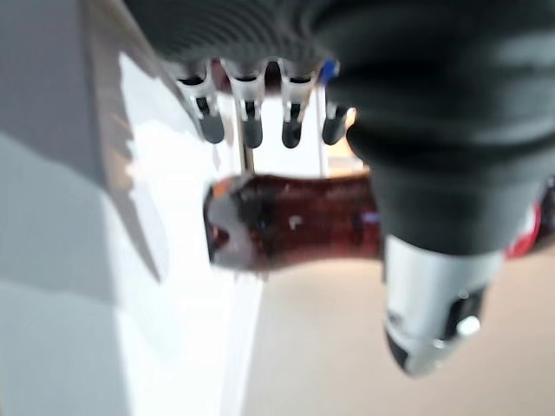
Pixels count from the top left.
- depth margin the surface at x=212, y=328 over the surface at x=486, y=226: 131 mm
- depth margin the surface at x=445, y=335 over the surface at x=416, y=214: 24 mm
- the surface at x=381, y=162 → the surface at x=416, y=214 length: 16 mm
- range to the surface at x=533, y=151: 52 mm
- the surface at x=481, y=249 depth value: 65 mm
